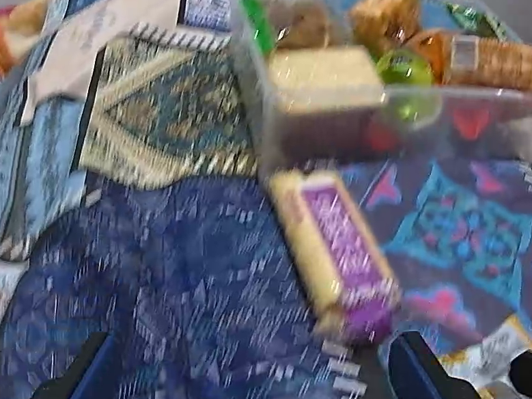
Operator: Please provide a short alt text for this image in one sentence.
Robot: A wrist-camera view of patterned fabrics, a purple-labelled pack and a clear container filled with assorted items.
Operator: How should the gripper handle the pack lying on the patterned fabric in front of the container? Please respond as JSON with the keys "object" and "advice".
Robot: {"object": "pack with a purple label", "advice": "Grip it gently across its narrow sides and avoid squeezing, as the contents may be crushed."}
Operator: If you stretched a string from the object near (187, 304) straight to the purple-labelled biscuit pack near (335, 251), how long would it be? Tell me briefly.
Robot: approx 0.081 m
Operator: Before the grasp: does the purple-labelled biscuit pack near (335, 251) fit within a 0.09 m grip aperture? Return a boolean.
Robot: True
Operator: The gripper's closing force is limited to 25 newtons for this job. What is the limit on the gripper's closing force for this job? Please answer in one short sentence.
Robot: The closing force is limited to 25 newtons.
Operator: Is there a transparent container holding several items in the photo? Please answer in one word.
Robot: Yes
